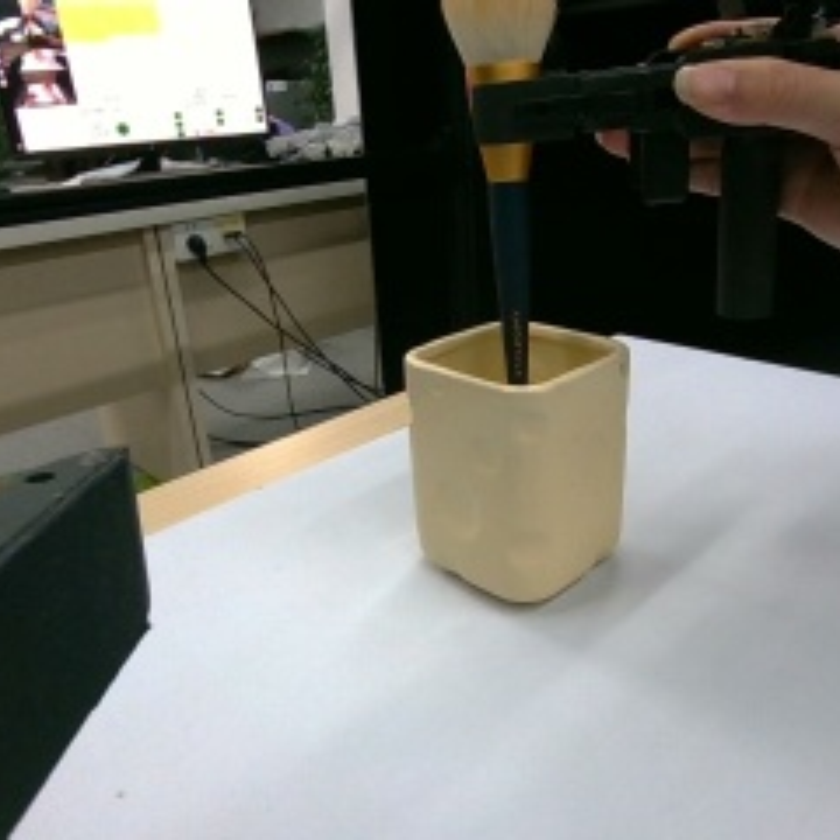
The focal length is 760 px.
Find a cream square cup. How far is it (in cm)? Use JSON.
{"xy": [512, 446], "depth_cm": 30.6}
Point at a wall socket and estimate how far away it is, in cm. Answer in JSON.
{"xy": [215, 225], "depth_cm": 154.0}
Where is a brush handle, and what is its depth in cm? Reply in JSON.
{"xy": [509, 194], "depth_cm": 31.4}
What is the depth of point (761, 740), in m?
0.27
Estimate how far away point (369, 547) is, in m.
0.40
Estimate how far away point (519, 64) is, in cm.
29.5
